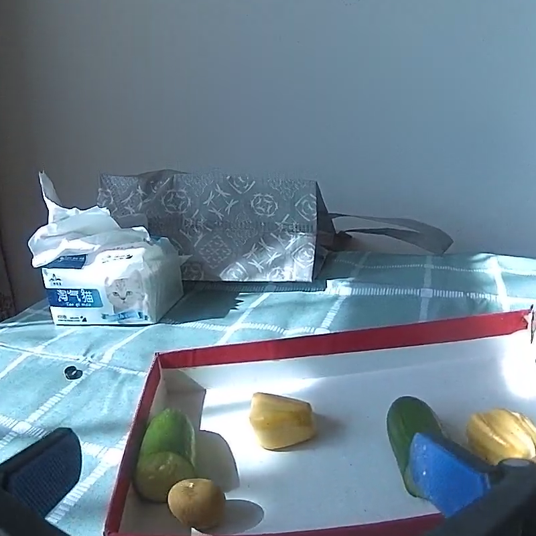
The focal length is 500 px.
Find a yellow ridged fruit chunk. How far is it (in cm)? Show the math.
Location: (282, 422)
Edge pixels: (250, 421), (314, 421)
Size in the image = 314 - 250 = 64 px
Real size ≈ 4.0 cm
Depth = focal length * real size / size in the image = 500 * 4.0 / 64 = 31.2 cm
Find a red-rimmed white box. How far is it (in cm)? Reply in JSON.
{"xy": [330, 500], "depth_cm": 25.7}
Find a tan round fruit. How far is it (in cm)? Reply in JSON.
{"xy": [196, 500], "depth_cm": 23.9}
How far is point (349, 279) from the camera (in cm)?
57.2
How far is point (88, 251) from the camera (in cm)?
51.9
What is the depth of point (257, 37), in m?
0.778
